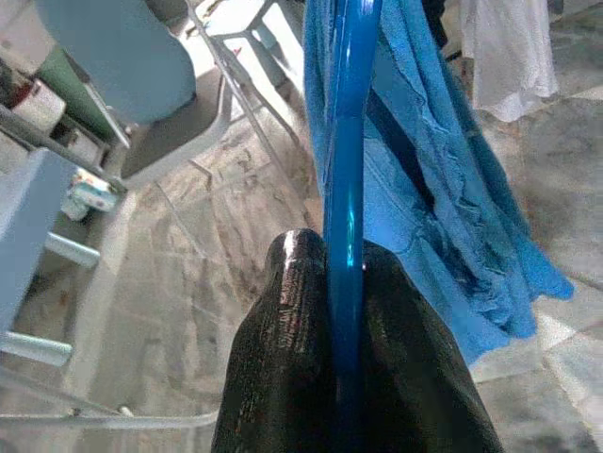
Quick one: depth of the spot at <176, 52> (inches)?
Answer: 40.8 in.
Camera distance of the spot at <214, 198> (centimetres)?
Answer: 145.7 cm.
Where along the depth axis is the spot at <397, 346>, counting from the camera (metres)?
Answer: 0.061 m.
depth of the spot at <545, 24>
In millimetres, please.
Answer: 735 mm.
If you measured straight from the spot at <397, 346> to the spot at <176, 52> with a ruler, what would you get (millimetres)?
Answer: 1149 mm.
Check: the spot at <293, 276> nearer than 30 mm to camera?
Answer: No.
